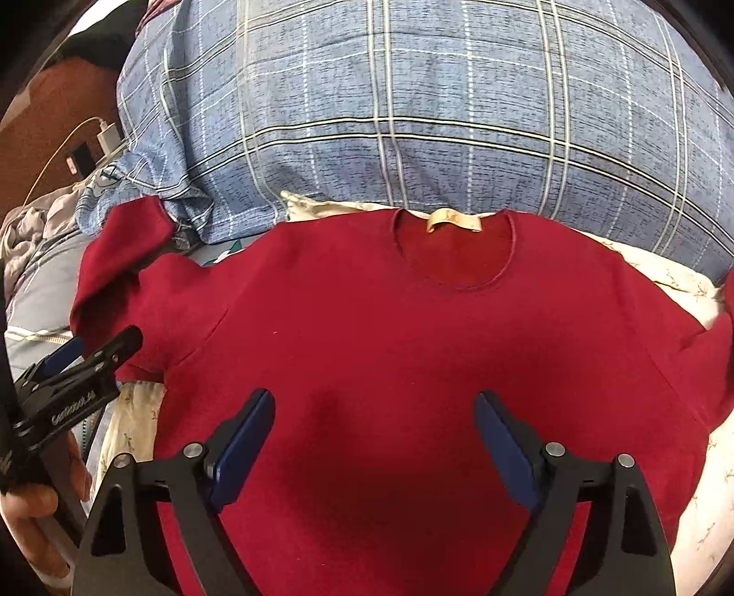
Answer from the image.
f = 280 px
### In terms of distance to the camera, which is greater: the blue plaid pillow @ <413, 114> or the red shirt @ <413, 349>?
the blue plaid pillow

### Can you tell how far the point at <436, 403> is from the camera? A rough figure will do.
13 cm

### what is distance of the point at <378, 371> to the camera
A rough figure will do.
15 cm

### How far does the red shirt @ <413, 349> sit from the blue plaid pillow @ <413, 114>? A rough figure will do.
19 cm

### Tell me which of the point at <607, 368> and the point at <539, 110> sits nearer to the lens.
the point at <607, 368>

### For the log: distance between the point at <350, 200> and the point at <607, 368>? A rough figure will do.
26 cm

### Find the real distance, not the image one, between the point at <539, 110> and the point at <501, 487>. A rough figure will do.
27 cm

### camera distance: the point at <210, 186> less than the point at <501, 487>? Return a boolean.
false

